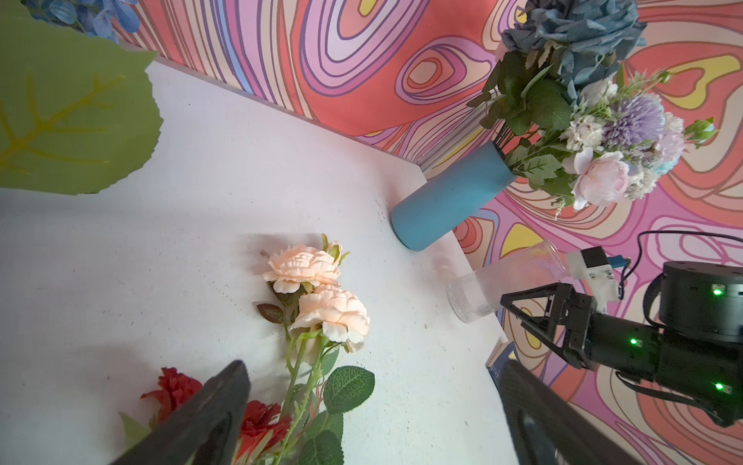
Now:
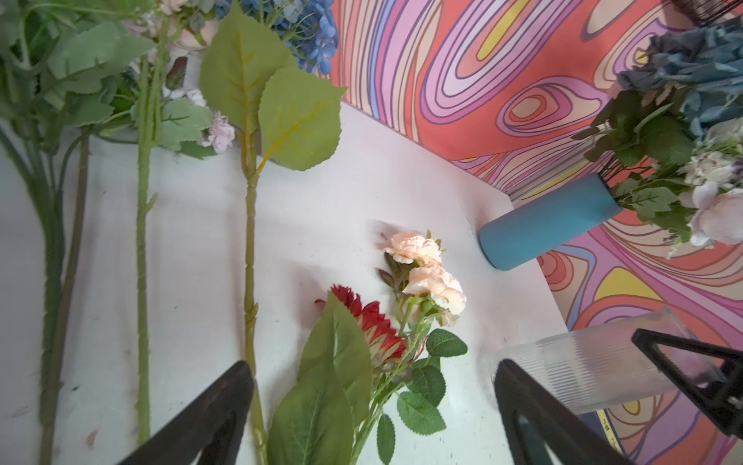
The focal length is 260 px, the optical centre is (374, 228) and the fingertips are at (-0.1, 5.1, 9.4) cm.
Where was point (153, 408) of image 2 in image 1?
out of view
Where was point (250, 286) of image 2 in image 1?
out of view
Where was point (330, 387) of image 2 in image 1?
out of view
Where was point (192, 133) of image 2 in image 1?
out of view
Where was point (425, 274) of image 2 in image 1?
[316, 302]
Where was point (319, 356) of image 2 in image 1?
out of view
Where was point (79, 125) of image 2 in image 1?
out of view
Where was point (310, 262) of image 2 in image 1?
[130, 334]
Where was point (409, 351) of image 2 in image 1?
[301, 412]
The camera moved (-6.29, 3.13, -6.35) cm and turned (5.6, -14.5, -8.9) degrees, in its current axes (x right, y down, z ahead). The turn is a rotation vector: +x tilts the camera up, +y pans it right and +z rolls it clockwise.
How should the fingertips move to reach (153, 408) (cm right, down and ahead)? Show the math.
In image 1: out of view, so can't triangulate
Depth ≈ 16.2 cm
Right of the camera ≈ -13.8 cm
Down from the camera ≈ 10.5 cm
Offset = (right, down, depth) − fingertips = (-13.8, 10.5, 16.2) − (-0.1, 5.1, 9.4) = (-13.7, 5.4, 6.8) cm
Between the fingers? no
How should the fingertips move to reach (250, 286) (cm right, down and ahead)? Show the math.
In image 1: out of view, so can't triangulate
Depth ≈ 21.3 cm
Right of the camera ≈ -10.1 cm
Down from the camera ≈ 4.4 cm
Offset = (right, down, depth) − fingertips = (-10.1, 4.4, 21.3) − (-0.1, 5.1, 9.4) = (-10.0, -0.7, 11.9) cm
Between the fingers? no
